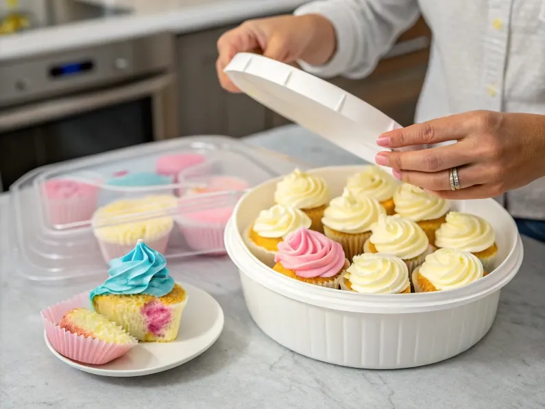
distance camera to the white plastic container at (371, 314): 96.3 cm
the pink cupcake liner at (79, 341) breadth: 7.9 cm
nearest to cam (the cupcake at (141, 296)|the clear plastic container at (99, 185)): the cupcake
